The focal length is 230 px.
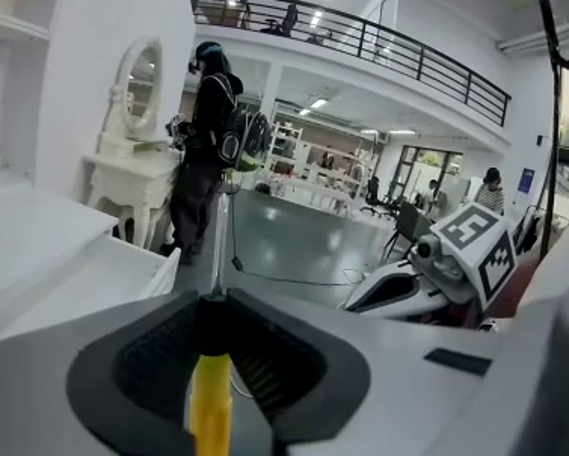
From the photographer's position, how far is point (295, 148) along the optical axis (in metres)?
4.697

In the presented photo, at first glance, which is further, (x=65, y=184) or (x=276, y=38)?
(x=276, y=38)

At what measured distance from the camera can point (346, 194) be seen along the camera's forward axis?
15.840 feet

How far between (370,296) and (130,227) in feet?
5.236

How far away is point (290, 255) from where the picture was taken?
99.17 inches

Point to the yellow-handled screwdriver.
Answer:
[209, 419]

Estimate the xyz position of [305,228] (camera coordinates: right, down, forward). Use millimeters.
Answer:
(305, 14, 3396)

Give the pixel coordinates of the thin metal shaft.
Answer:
(219, 245)

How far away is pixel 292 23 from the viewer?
3214 millimetres

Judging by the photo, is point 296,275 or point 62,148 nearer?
point 62,148

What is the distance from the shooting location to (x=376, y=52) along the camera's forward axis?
3477 mm

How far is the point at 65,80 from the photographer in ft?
1.760

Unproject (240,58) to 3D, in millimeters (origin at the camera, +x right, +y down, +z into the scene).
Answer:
(-617, -2980, 3272)

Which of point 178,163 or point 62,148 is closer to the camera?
point 62,148

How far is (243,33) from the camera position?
9.659ft

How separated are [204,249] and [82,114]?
4.873 ft

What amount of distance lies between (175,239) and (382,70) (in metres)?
4.229

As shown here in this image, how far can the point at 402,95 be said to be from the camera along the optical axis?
12.050ft

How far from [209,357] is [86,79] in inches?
50.63
